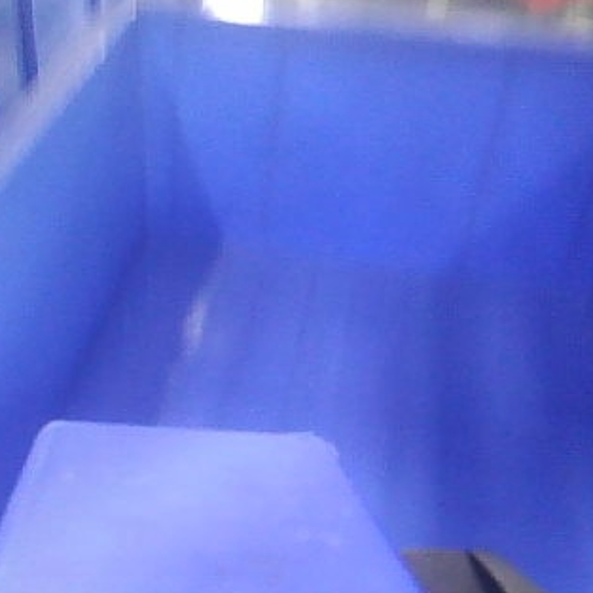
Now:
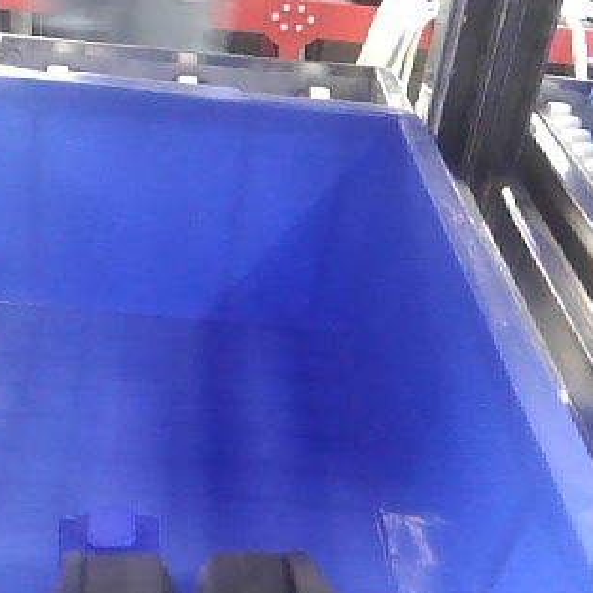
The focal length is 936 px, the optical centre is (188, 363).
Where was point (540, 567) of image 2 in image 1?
out of view
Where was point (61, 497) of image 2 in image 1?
hidden
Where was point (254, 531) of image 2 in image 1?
[482, 501]
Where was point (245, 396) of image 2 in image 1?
[480, 359]
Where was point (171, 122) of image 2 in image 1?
[424, 62]
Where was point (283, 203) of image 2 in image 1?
[541, 153]
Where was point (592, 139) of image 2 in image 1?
out of view
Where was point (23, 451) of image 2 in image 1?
[244, 396]
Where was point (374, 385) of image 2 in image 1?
out of view
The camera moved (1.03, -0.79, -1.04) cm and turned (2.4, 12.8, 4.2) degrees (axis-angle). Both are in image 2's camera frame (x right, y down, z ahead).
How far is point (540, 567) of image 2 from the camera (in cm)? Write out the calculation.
In image 1: out of view, so can't triangulate
Depth ≈ 34.3 cm
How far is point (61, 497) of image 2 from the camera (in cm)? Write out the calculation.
In image 1: hidden, so can't triangulate
Depth ≈ 53.0 cm
